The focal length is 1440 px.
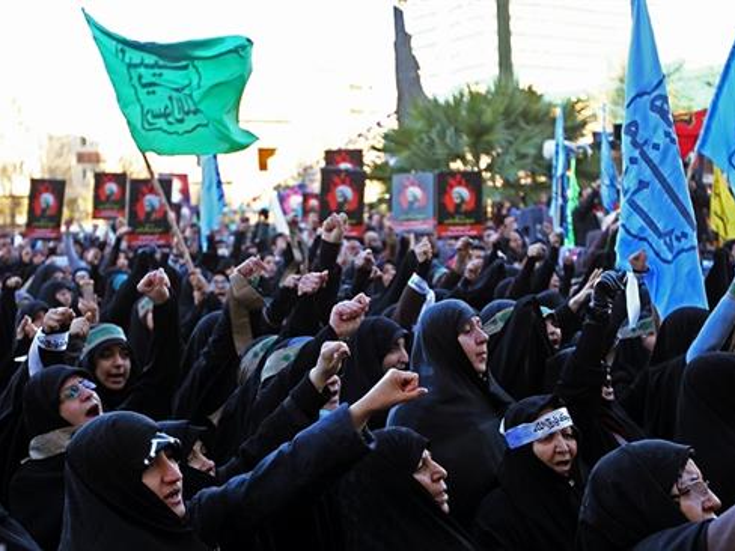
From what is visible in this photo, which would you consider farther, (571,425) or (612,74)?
(612,74)

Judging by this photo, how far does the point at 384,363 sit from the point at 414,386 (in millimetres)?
1938

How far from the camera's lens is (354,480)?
13.6ft

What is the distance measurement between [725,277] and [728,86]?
4.14 feet

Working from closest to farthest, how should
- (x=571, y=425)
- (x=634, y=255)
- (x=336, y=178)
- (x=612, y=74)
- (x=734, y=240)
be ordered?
(x=571, y=425)
(x=634, y=255)
(x=734, y=240)
(x=336, y=178)
(x=612, y=74)

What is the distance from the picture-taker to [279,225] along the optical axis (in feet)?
38.1

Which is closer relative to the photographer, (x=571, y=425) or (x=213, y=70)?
(x=571, y=425)

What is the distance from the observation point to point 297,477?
3673 millimetres

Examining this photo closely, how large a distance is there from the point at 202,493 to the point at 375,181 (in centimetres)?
2492

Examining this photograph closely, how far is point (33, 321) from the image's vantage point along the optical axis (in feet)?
25.7

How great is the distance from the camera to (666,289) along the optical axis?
7047 millimetres

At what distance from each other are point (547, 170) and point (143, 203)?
556 inches

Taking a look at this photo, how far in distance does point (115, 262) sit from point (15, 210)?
1533 inches

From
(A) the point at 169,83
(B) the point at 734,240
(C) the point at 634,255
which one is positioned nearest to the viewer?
(C) the point at 634,255

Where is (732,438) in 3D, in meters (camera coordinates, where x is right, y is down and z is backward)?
(1.22, 0.55, -4.81)

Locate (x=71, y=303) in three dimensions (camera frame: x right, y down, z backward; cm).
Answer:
(-190, 18, -926)

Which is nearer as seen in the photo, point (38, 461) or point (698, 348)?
point (38, 461)

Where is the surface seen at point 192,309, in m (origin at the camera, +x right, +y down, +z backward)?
(-1.20, 0.23, -9.88)

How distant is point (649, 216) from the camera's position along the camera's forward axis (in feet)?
23.9

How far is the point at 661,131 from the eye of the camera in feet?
24.9

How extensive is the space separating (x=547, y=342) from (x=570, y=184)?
28.7ft

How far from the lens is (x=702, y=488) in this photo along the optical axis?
3249mm

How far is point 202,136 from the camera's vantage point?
920cm
